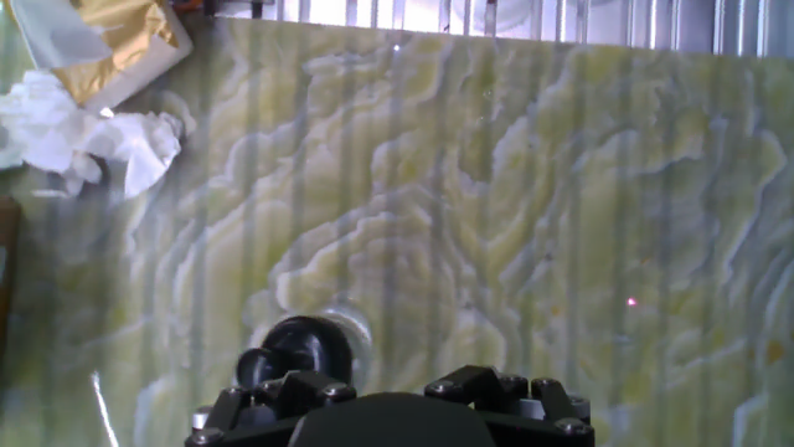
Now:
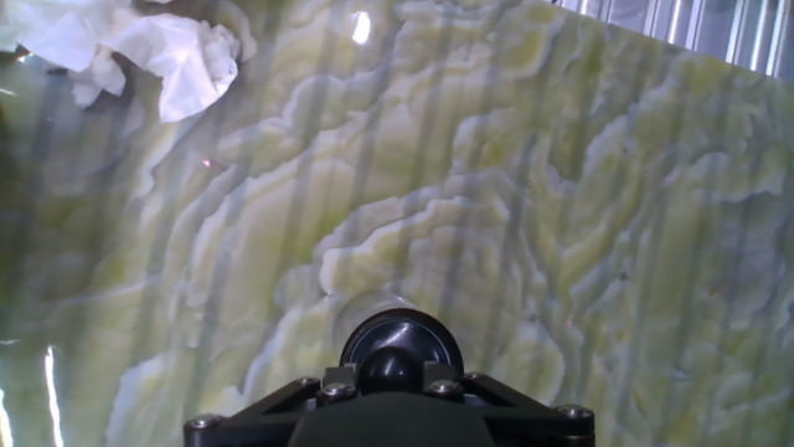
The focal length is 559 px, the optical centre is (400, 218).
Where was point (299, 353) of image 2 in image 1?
hidden
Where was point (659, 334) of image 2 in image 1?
[594, 305]
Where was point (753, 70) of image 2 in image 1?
[652, 47]
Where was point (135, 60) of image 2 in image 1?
[101, 154]
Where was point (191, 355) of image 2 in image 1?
[186, 373]
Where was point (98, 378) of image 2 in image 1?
[120, 398]
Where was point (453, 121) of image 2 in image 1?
[367, 149]
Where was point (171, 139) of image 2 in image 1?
[143, 207]
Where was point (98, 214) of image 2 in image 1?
[100, 274]
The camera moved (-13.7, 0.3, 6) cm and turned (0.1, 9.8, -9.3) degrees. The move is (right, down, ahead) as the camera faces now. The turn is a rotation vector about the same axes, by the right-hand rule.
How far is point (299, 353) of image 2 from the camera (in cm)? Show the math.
Match in image 1: hidden, so can't triangulate
Depth by eye ≈ 38.5 cm
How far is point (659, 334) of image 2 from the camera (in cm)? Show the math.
Match in image 1: (594, 305)
Lens distortion: small
Corrected for the turn = (594, 305) rotated by (-0.1, -9.8, 9.3) degrees = (477, 324)
Shift in x = 477 - 659 = -182 px
Pixels from centre = 477 - 400 = 77 px
Depth = (focal length × move right - pixels from centre × move ahead) / shift = (559 × (-13.7) - 77 × 6) / (-182) = (-7658.3 - 462) / (-182) = -8120.3 / (-182) = 44.6 cm
